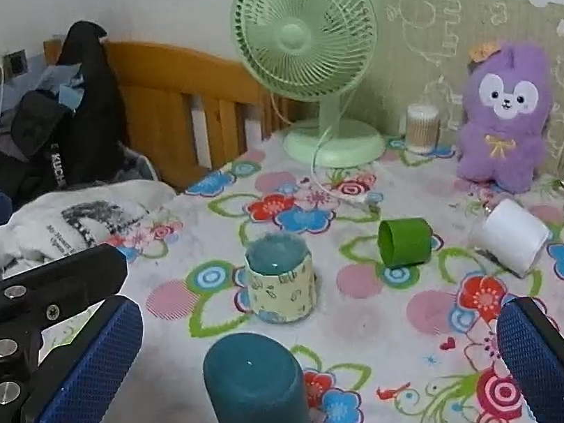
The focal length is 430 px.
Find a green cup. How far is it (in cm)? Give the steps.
Position in the image: (401, 240)
Opposite edges: (402, 218), (407, 265)
Size in the image = √((407 - 402)² + (265 - 218)²) = 47 px
True size ≈ 5.2 cm
Distance = focal length × true size / size in the image = 430 × 5.2 / 47 = 47.6 cm
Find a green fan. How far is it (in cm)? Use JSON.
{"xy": [305, 19], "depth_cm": 54.5}
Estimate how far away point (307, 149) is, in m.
0.703
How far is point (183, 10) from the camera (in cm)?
90.6
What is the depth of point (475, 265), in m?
0.468
